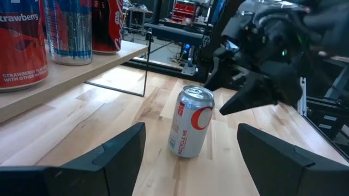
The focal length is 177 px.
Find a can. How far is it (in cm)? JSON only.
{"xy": [190, 122], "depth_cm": 28.2}
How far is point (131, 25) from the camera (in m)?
4.623
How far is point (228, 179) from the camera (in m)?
0.302
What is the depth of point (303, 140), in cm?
45.8
